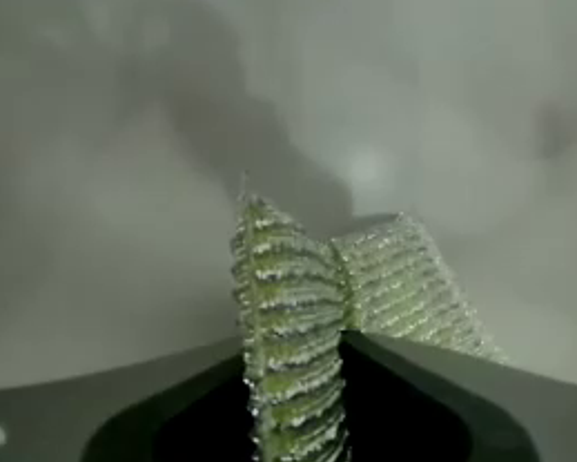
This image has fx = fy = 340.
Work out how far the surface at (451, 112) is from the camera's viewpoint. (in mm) 122 mm, roughly.
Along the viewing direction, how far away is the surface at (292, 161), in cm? Close to 13.1 cm.
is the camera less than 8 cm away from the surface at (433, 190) no
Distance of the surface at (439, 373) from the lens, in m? I'd say 0.076 m.
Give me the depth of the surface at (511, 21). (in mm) Estimated at 108 mm.
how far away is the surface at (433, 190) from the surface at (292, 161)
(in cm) Around 5.9 cm, point to point.
